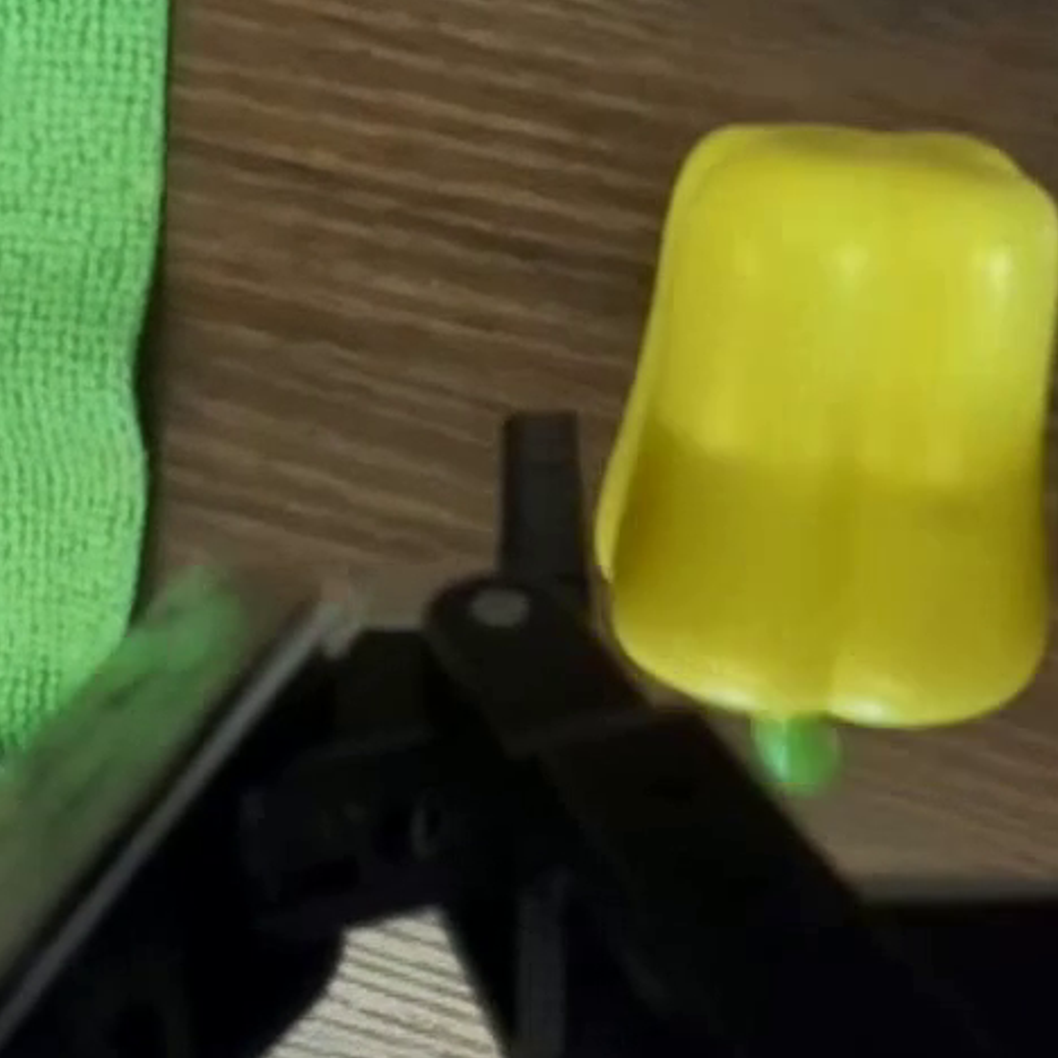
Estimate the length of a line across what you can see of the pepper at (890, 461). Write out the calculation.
Actual size ≈ 4.3 cm
Endpoints: (612, 449), (1048, 469)
Size in the image = sqrt((1048 - 612)^2 + (469 - 449)^2) = 436 px
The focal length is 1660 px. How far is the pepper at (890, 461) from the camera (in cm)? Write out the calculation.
Depth = focal length * actual size / size in the image = 1660 * 4.3 / 436 = 16.4 cm
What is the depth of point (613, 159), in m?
0.200
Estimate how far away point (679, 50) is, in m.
0.195
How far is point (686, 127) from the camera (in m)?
0.197
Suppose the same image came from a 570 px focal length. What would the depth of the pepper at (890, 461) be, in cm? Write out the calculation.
Depth = focal length * actual size / size in the image = 570 * 4.3 / 436 = 5.6 cm
